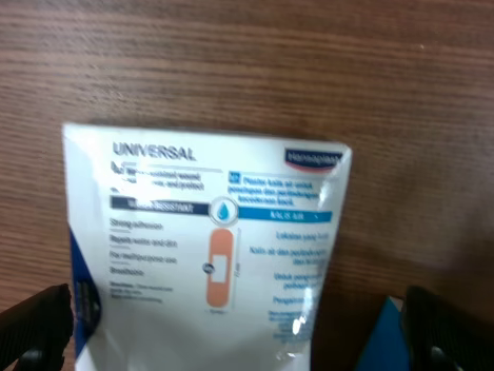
Prompt: Could you estimate how far the white printed packet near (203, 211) is from the camera, in centimetres?
Response: 9.5 centimeters

Prompt: Where do I need to move, side to side and up and down, to be pointing at the white printed packet, in centimetres?
Response: 0.9 centimeters left / 2.3 centimeters up

